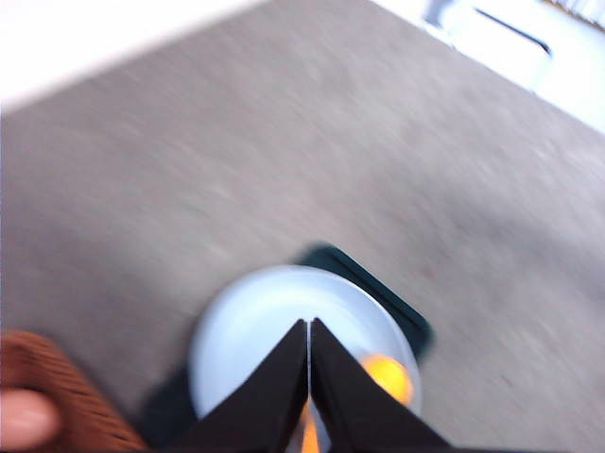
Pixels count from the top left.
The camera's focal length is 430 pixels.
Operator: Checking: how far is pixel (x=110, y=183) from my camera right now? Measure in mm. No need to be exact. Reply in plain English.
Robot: The depth of pixel (x=110, y=183) is 521 millimetres.
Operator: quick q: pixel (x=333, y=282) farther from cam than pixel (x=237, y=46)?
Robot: nope
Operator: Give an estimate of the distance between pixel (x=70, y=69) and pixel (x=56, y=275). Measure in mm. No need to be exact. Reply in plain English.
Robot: The segment joining pixel (x=70, y=69) and pixel (x=56, y=275) has a length of 334 millimetres.
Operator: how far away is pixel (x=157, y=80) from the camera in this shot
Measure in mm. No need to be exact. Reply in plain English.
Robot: Looking through the camera, pixel (x=157, y=80) is about 643 millimetres away.
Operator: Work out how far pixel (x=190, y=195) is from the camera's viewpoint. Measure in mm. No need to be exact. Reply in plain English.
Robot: Pixel (x=190, y=195) sits 528 millimetres from the camera.
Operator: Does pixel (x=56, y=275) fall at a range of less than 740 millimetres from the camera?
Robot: yep
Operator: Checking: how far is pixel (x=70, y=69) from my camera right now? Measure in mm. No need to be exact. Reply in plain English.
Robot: The depth of pixel (x=70, y=69) is 613 millimetres.
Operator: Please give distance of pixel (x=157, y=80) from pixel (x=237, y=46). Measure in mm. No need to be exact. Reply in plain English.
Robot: Taking depth into account, pixel (x=157, y=80) and pixel (x=237, y=46) are 158 millimetres apart.
